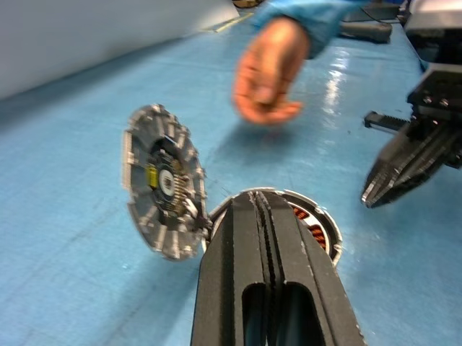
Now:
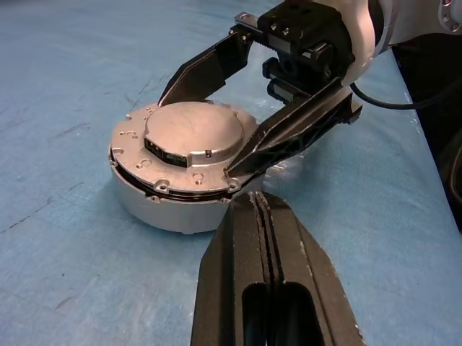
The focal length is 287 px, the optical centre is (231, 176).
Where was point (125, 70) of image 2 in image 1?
hidden
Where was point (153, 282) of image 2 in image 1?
out of view
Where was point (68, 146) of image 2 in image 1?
hidden
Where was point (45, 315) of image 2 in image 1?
out of view
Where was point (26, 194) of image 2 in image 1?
[134, 277]
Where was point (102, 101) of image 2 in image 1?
hidden
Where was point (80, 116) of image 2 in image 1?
hidden
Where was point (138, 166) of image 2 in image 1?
hidden
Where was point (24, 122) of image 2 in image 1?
[118, 207]
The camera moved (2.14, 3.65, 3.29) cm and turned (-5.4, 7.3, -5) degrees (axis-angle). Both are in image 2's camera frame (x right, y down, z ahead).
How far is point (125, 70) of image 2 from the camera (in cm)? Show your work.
Same point in image 1: hidden, so can't triangulate
Depth by eye ≈ 31.1 cm
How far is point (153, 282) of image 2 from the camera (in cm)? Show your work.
Same point in image 1: out of view, so can't triangulate
Depth by eye ≈ 14.2 cm
